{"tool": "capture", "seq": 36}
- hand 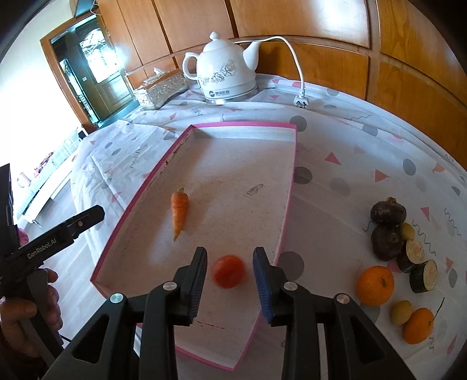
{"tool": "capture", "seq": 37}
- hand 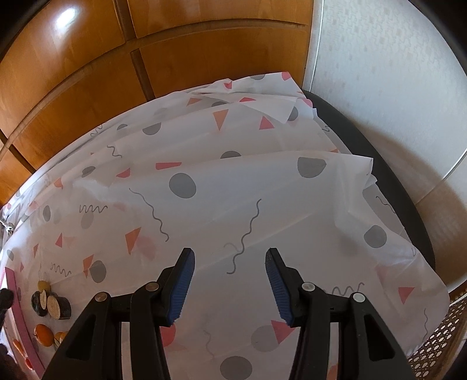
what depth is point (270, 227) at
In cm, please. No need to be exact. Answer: 19 cm.
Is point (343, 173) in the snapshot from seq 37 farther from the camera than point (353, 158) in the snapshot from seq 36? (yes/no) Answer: No.
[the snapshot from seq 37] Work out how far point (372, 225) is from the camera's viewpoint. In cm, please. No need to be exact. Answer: 15 cm.
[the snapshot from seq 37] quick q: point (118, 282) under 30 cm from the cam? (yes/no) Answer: Yes.
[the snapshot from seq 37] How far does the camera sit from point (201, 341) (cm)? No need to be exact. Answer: 14 cm.
